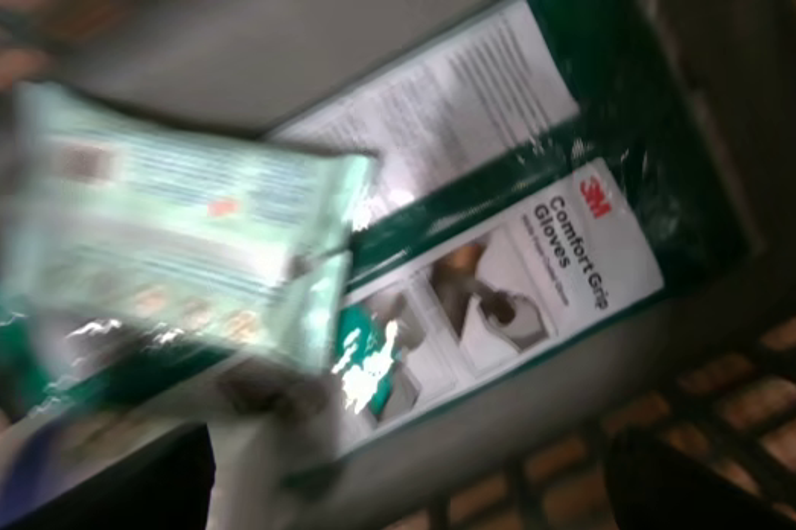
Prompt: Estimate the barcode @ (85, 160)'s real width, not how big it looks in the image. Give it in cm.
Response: 1.5 cm

